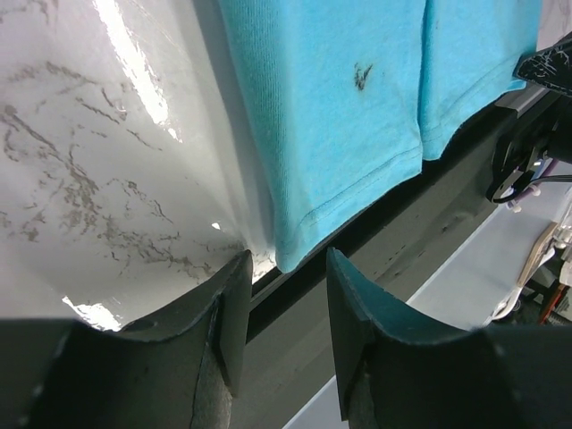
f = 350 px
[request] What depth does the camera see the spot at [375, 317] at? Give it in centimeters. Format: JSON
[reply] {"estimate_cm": 8.0}
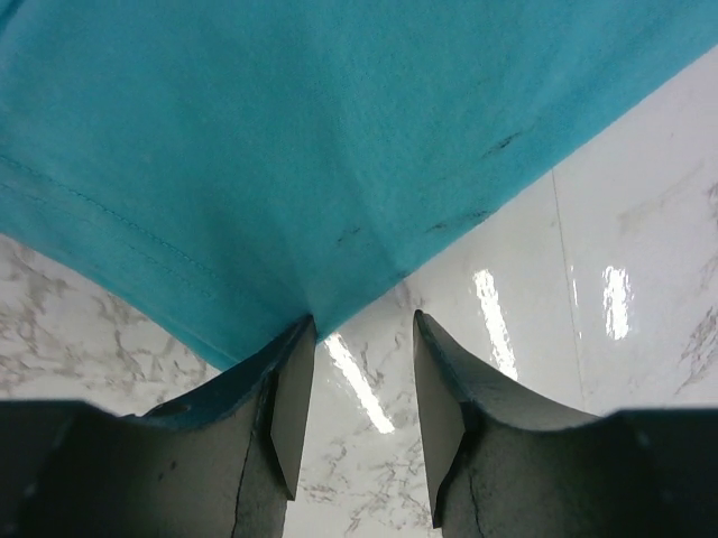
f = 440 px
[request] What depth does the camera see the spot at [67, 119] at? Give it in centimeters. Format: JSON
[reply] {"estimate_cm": 10.5}
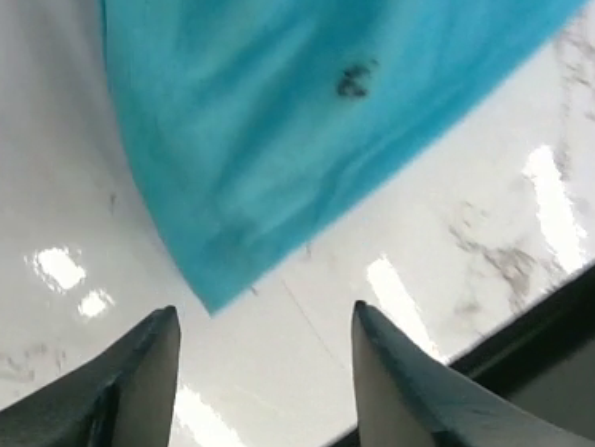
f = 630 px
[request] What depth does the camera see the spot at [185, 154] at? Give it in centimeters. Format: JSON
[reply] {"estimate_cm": 16.2}
